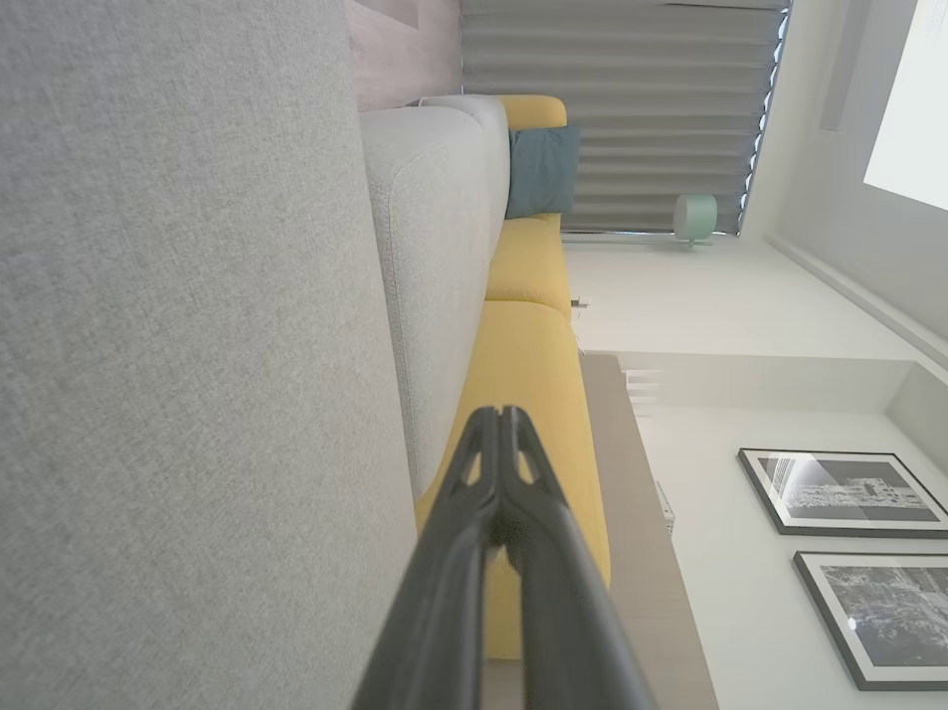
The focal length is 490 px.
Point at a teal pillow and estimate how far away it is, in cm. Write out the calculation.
Location: (542, 147)
Opposite edges: (541, 211), (545, 128)
Apparent span = √((545 − 541)² + (211 − 128)²) = 83 px
True span ≈ 43.3 cm
Depth = focal length × true span ÷ apparent span = 490 × 43.3 ÷ 83 = 255.6 cm
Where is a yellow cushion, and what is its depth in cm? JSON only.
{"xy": [524, 369], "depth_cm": 133.4}
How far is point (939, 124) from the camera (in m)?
2.201
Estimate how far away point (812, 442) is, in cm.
202.2
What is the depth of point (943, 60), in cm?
216.7
